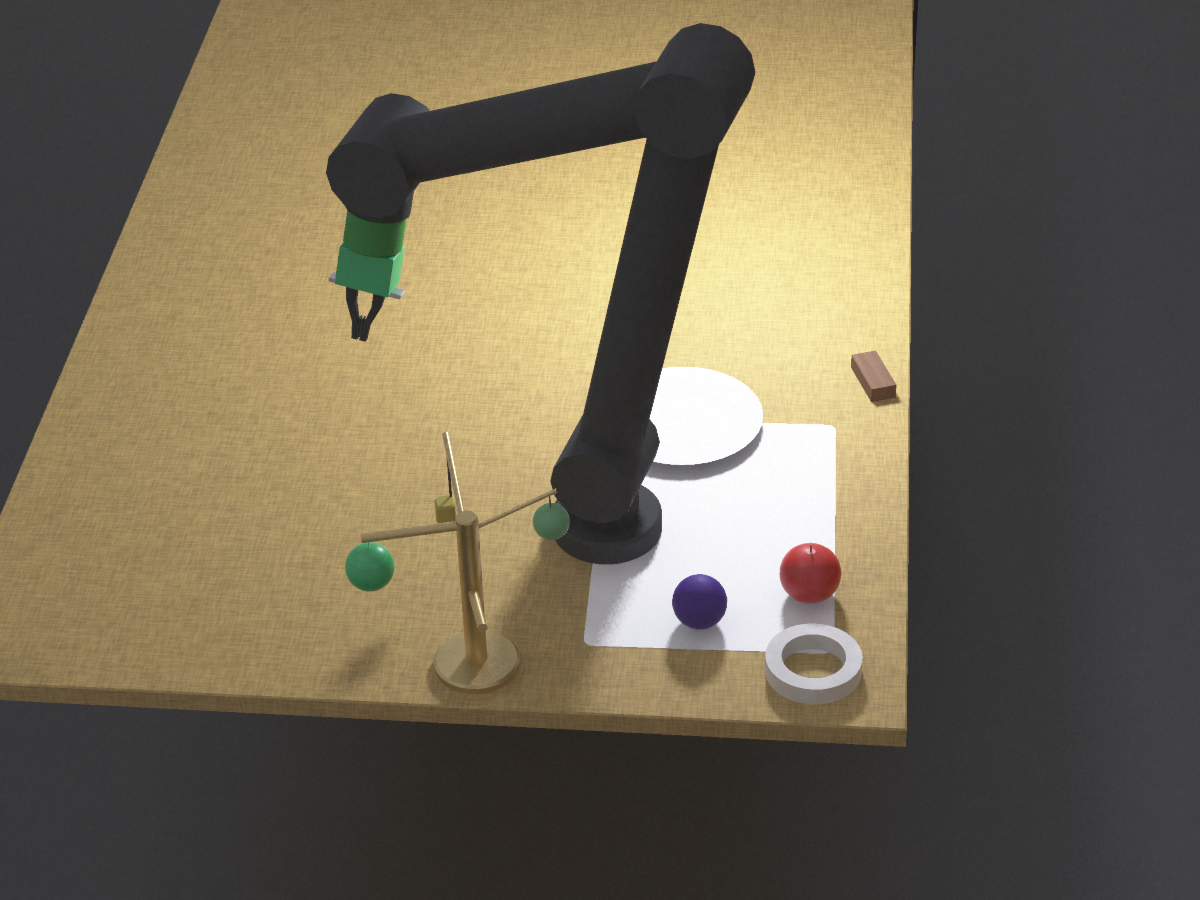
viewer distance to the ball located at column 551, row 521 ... 9.9 ft.
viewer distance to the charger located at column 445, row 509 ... 10.5 ft.
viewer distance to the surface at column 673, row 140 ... 9.5 ft.
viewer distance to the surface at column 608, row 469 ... 10.5 ft.
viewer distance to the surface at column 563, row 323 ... 12.1 ft.
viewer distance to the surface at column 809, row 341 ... 12.0 ft.
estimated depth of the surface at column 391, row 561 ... 9.9 ft.
